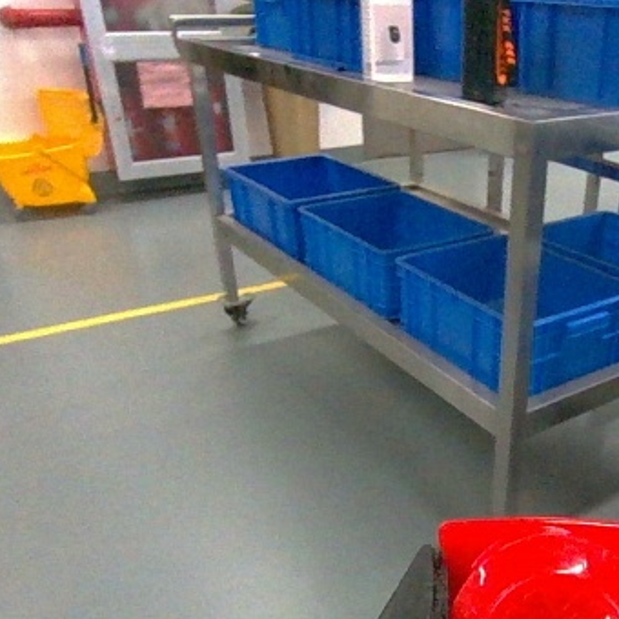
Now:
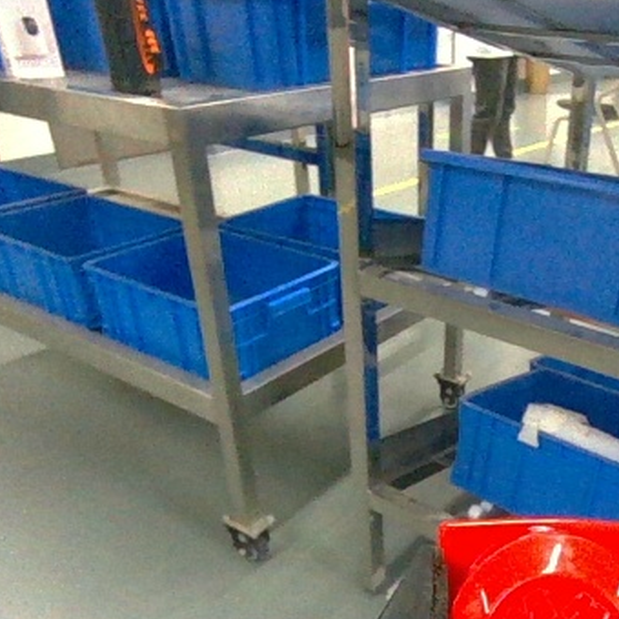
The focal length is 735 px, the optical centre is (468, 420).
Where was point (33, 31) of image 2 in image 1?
[395, 39]
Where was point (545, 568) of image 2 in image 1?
moved
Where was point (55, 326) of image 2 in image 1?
[358, 312]
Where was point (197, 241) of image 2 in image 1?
[519, 253]
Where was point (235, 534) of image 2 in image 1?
hidden
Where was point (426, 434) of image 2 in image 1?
out of view
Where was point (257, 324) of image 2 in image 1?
[553, 343]
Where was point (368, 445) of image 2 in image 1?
out of view
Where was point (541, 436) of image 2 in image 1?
out of view
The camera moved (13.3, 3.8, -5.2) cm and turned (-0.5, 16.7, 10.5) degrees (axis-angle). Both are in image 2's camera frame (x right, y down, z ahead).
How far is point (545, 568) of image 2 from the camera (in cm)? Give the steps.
Same point in image 1: it moved, so can't triangulate
Depth by eye ≈ 8.9 cm
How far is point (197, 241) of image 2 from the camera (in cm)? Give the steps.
Same point in image 1: (519, 253)
Lens distortion: small
With the camera's turn undone = (519, 253) rotated by (0.5, -16.7, -10.5) degrees = (270, 255)
Parallax in x = 270 − 197 = 73 px
Pixels from centre = 270 − 468 = -198 px
Depth = (focal length × move right − pixels from centre × move ahead) ÷ parallax = (735 × 13.3 − (-198) × (-5.2)) ÷ 73 = (9775.5 − 1029.6) ÷ 73 = 8745.9 ÷ 73 = 119.8 cm
